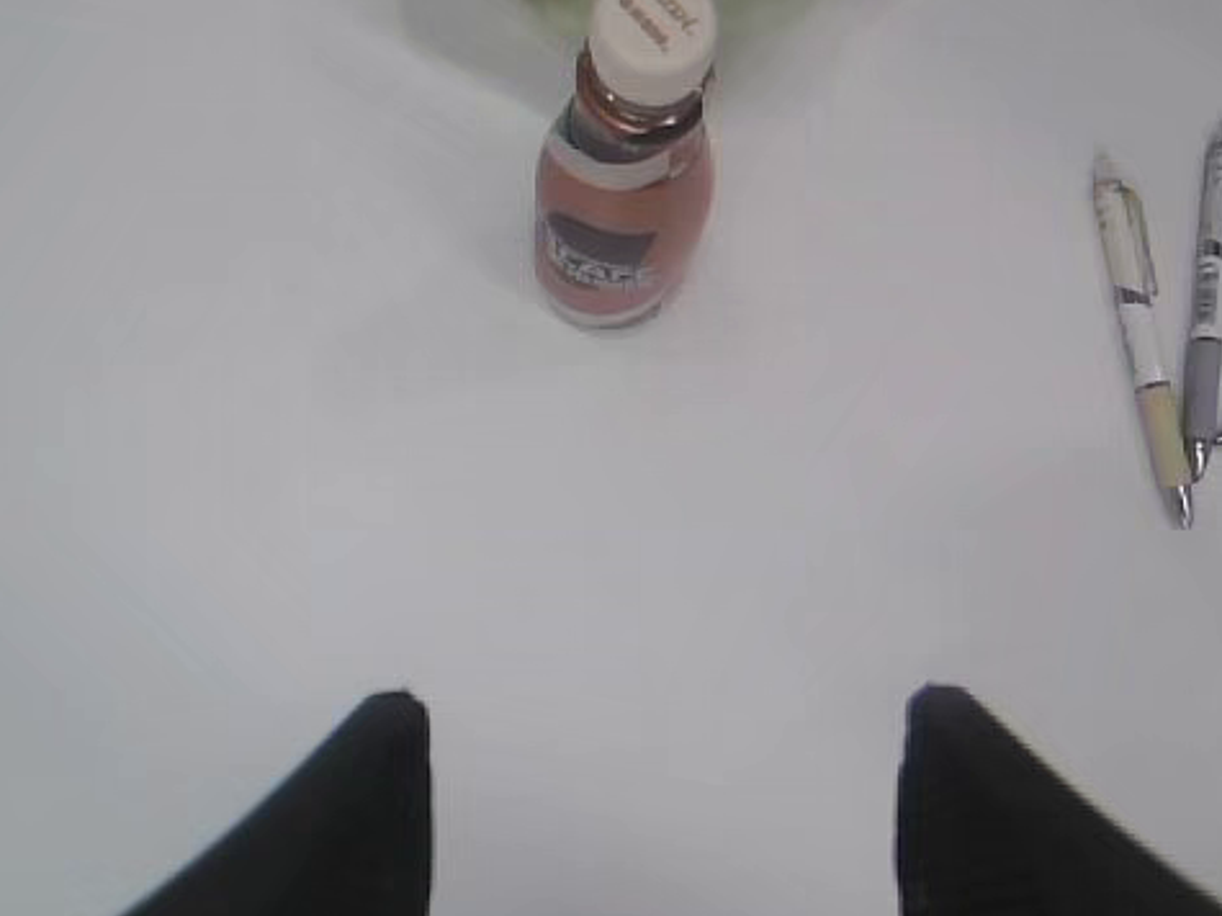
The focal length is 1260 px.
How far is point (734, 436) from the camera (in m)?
0.468
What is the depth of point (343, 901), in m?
0.090
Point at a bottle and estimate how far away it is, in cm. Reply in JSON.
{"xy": [626, 168], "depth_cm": 36.1}
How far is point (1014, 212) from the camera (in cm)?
49.9
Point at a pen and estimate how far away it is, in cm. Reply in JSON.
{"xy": [1122, 232], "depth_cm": 49.7}
